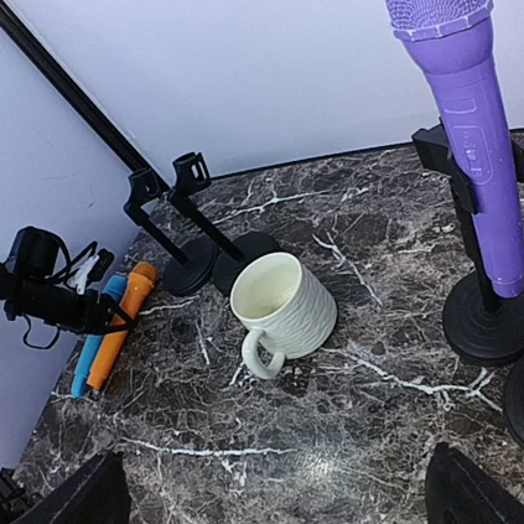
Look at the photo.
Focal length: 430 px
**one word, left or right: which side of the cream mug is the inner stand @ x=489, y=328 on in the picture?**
right

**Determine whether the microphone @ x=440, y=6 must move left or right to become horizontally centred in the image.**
left

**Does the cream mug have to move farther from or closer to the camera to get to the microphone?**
closer

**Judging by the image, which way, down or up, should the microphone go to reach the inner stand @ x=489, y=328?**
down

